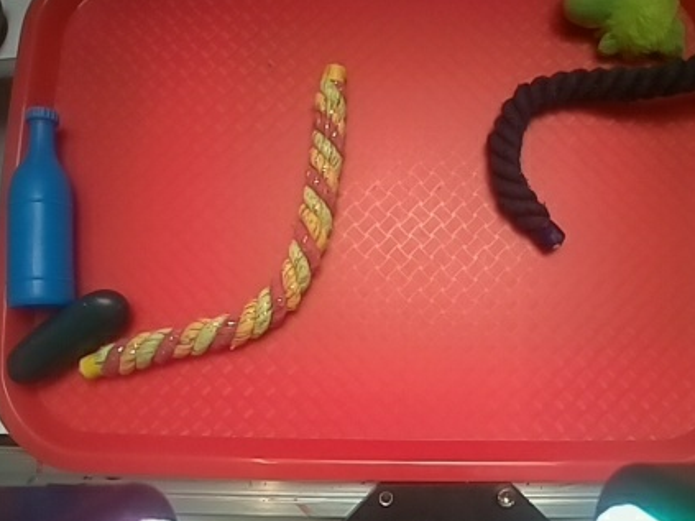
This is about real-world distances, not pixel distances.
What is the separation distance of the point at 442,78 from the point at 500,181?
7.2 centimetres

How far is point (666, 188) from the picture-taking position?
301 millimetres

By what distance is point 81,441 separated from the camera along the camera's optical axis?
0.293m

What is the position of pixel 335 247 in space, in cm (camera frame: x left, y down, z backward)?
(0.7, -0.8, -30.9)

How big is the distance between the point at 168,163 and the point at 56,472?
7.55 inches

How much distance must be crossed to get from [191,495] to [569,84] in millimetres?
315

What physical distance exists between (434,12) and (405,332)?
0.631 ft

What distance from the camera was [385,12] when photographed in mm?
335

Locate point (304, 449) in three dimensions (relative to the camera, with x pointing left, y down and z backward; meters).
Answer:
(0.023, 0.101, -0.285)

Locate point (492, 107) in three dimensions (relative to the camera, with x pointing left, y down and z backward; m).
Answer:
(-0.083, -0.089, -0.318)

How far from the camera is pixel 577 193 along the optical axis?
304 mm

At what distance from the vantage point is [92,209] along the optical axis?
0.328 meters

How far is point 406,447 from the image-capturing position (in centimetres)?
28.1

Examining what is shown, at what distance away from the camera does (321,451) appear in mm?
283

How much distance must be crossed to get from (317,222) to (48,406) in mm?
185

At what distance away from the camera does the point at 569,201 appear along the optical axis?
30.4cm

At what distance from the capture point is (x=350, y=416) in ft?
0.953

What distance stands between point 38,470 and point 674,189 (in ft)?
1.323
